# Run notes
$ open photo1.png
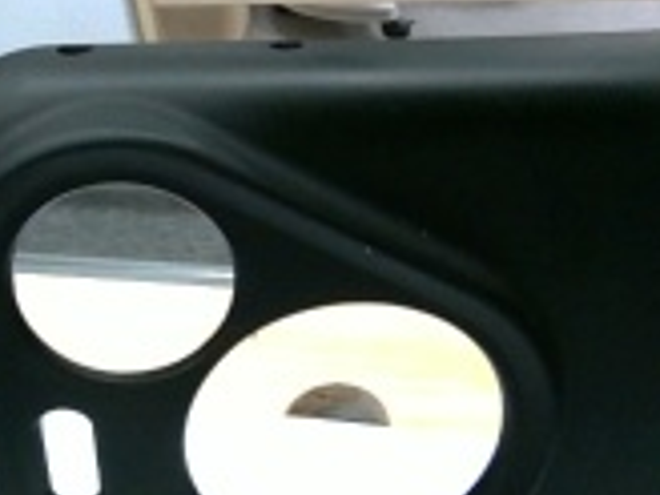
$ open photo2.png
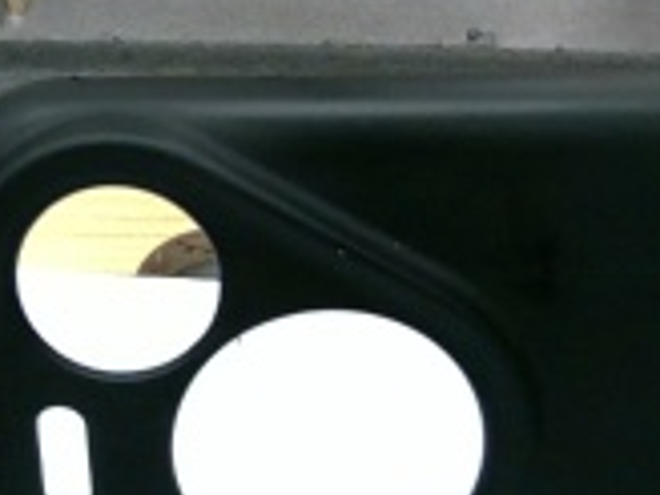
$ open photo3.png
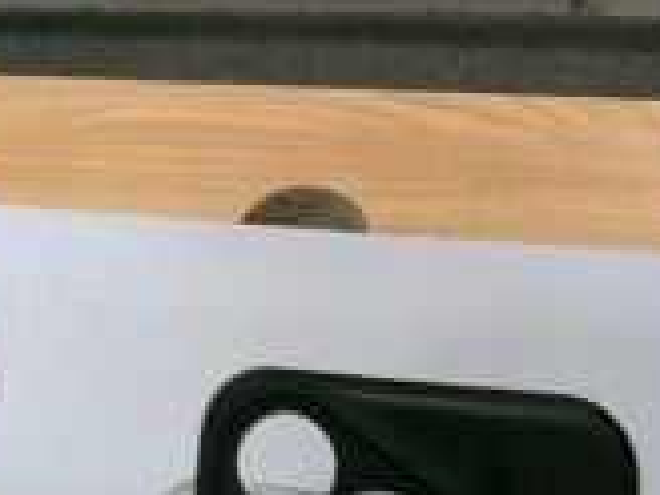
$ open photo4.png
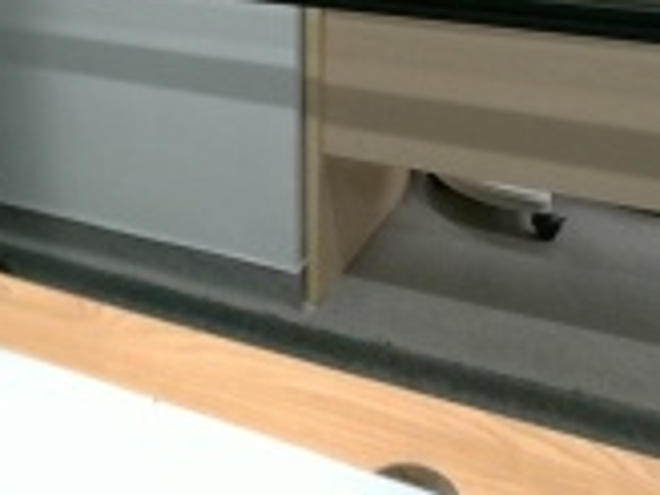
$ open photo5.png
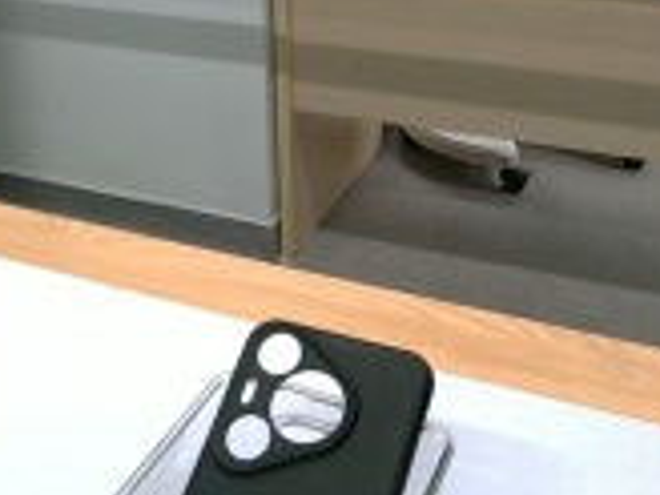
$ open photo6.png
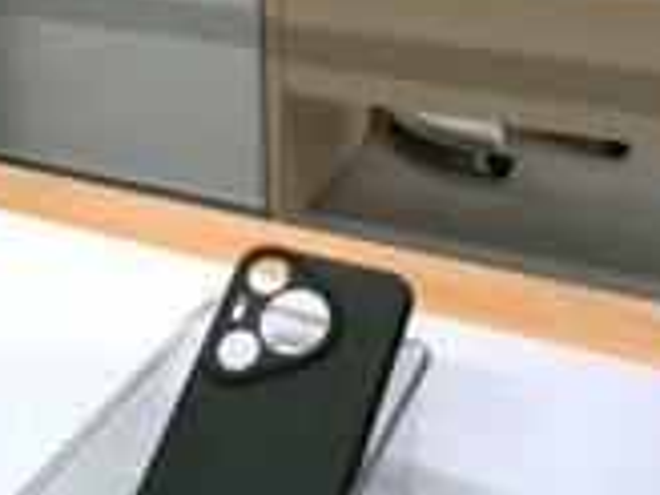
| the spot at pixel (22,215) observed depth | 63.7 cm |
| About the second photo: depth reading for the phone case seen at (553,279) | 8.5 cm |
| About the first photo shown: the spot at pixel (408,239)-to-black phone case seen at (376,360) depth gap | 36.3 cm |
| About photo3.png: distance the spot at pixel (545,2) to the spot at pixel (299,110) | 115.3 cm |
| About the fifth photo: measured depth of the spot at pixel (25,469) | 41.5 cm |
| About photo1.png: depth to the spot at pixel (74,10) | 144.4 cm |
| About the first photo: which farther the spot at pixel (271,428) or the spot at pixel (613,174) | the spot at pixel (271,428) |
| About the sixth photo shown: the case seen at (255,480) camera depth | 32.6 cm |
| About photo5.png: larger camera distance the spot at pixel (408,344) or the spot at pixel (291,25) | the spot at pixel (291,25) |
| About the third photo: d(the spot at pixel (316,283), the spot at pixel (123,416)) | 7.5 cm |
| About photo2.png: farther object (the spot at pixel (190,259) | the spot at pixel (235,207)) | the spot at pixel (190,259) |
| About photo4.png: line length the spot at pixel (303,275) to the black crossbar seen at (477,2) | 80.2 cm |
